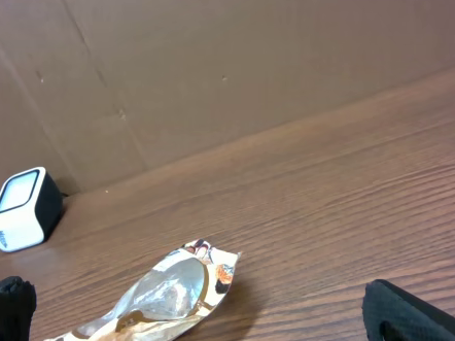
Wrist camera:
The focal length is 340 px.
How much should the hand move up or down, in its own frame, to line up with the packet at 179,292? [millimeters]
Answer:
down: 132 mm
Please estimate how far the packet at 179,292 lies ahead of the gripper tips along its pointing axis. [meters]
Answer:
0.137 m
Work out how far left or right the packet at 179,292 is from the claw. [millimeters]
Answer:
left: 22 mm
